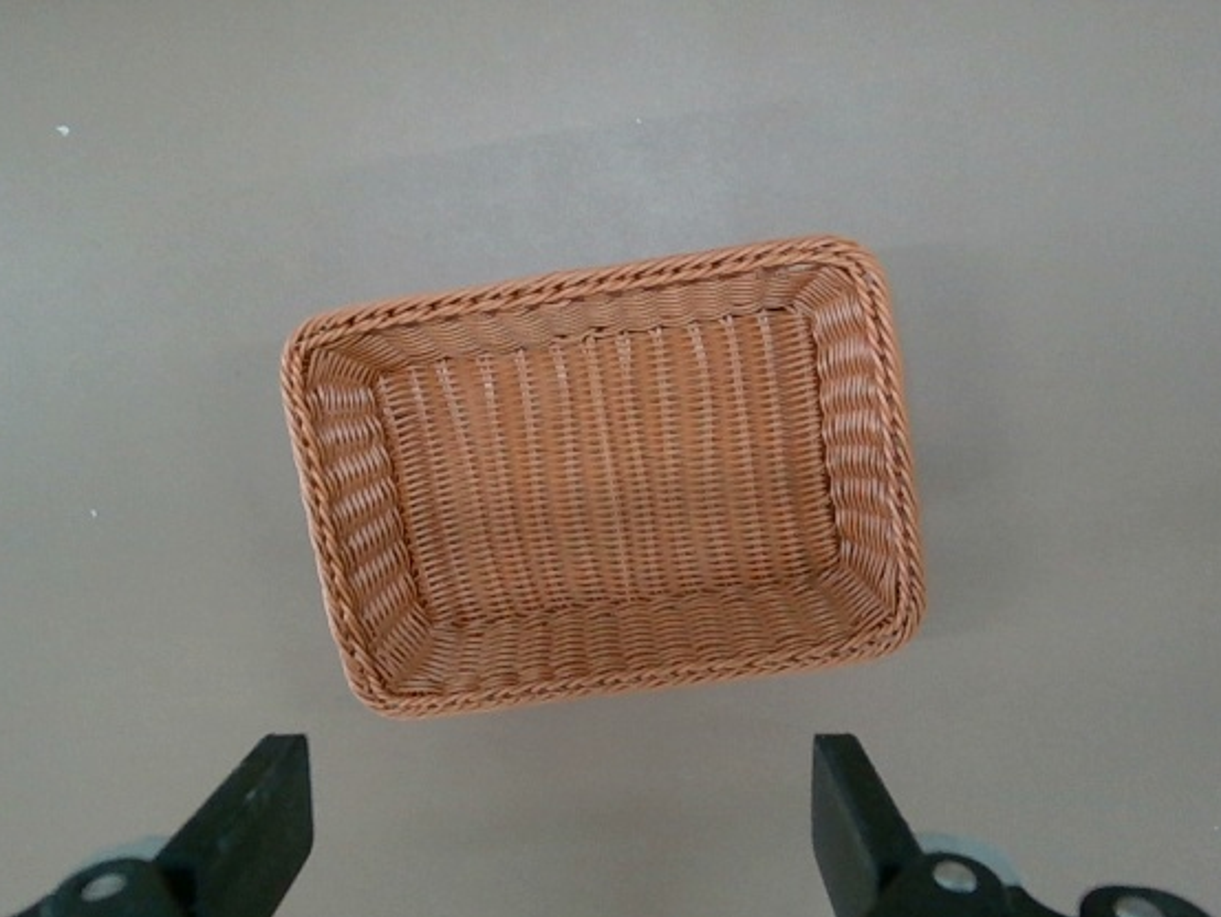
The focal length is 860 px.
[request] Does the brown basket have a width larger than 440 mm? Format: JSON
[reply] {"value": false}
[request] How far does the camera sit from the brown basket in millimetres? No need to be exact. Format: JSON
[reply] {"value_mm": 540}
